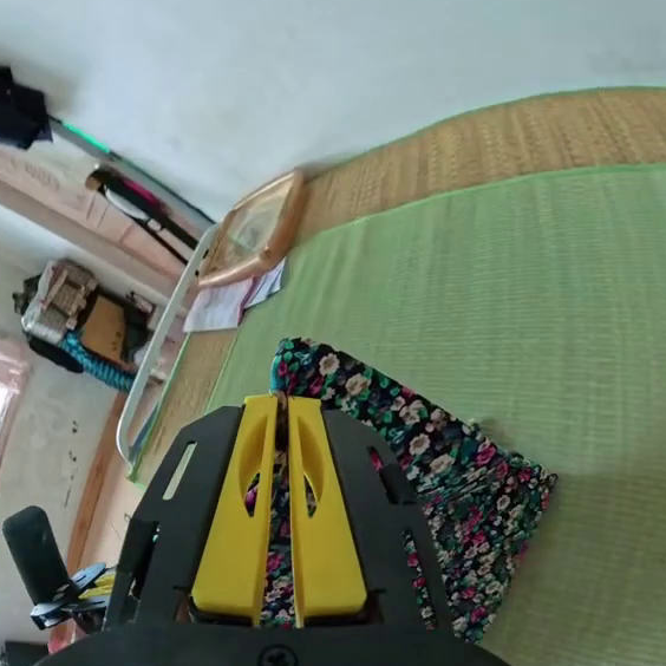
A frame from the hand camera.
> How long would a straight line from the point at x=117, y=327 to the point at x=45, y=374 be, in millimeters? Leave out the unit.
1076
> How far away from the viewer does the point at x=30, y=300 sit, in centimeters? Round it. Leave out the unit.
202
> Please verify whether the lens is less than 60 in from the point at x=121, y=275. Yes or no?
no
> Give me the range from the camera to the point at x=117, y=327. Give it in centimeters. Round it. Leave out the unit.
257
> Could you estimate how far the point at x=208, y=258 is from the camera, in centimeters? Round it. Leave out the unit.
135
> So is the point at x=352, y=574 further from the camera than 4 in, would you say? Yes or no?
no
